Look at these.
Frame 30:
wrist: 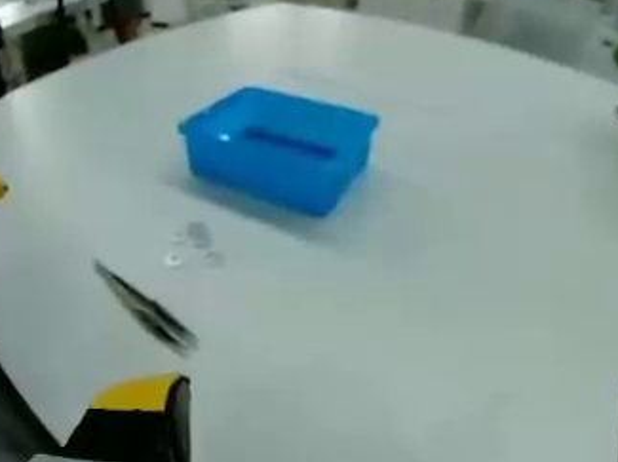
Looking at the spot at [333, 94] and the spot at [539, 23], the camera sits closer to the spot at [333, 94].
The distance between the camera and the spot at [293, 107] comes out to 431 millimetres.
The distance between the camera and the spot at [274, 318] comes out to 271 millimetres.
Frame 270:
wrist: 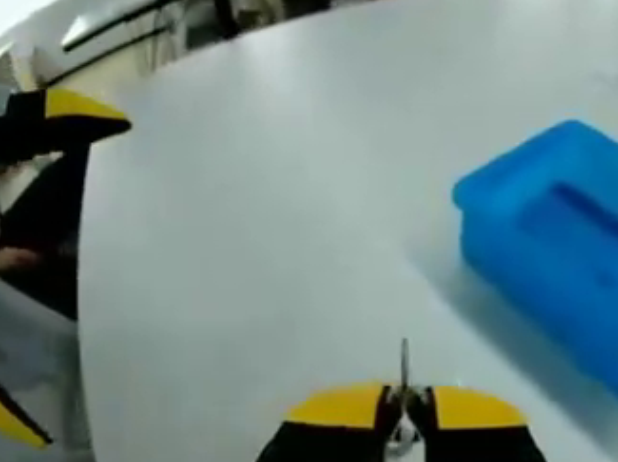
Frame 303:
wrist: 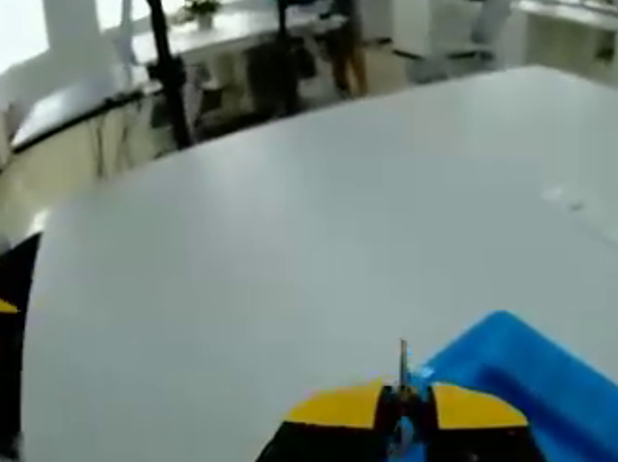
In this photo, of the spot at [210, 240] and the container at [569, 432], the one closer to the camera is the container at [569, 432].
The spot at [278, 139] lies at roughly 634 millimetres from the camera.
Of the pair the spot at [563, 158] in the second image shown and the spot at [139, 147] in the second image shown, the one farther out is the spot at [139, 147] in the second image shown.
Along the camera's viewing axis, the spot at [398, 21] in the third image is 3398 millimetres out.
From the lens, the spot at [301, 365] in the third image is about 292 millimetres away.
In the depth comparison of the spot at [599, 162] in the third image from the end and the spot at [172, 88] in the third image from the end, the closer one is the spot at [599, 162] in the third image from the end.
